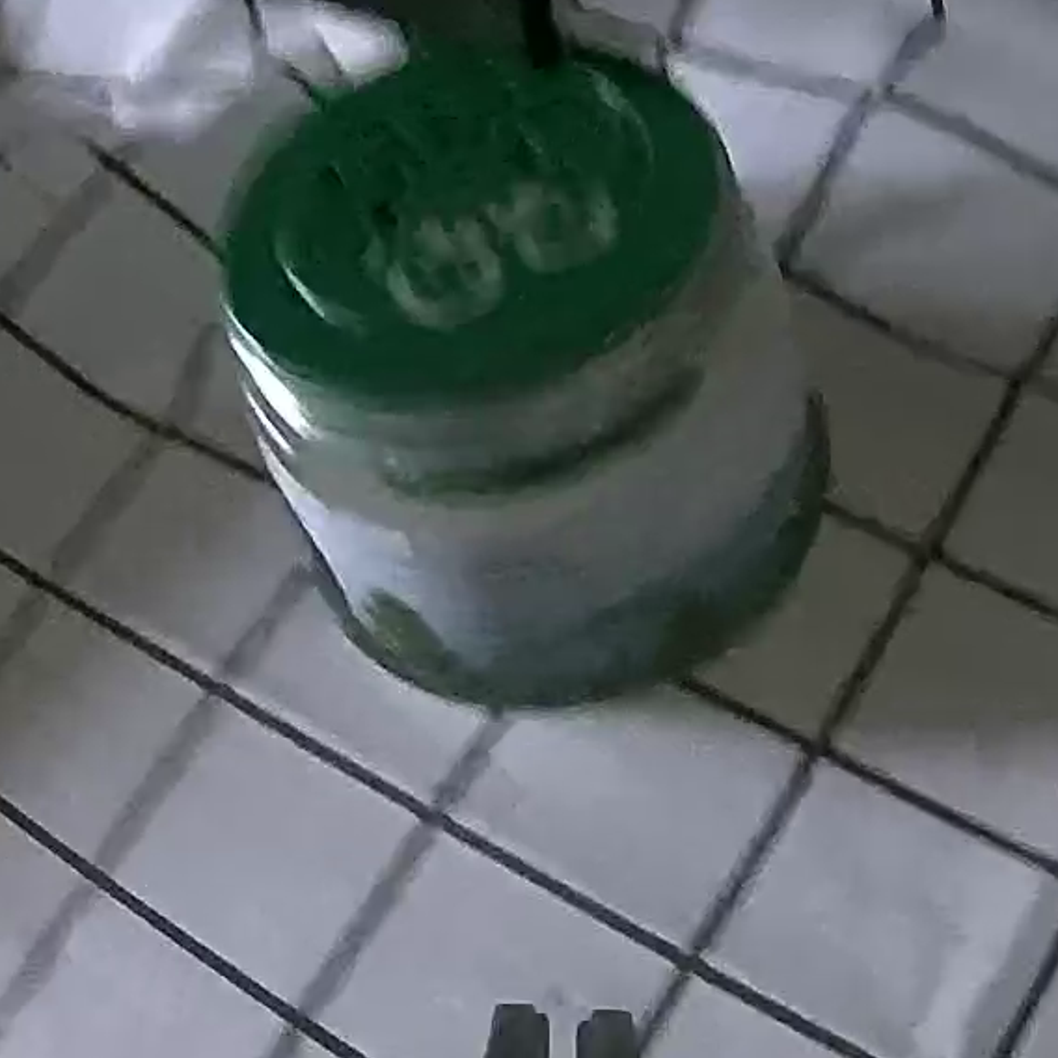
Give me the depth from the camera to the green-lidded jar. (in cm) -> around 15.4 cm
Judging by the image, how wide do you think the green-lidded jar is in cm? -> around 7.0 cm
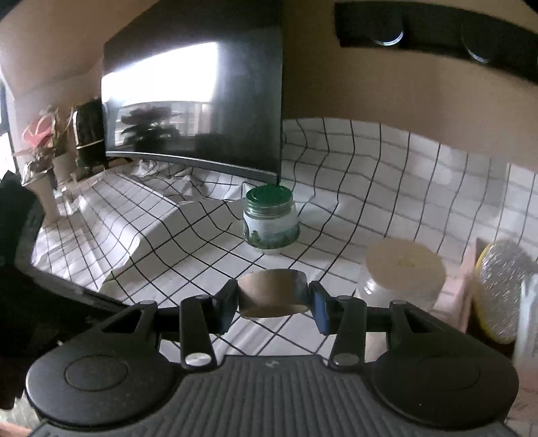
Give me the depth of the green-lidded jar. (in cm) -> around 32.9 cm
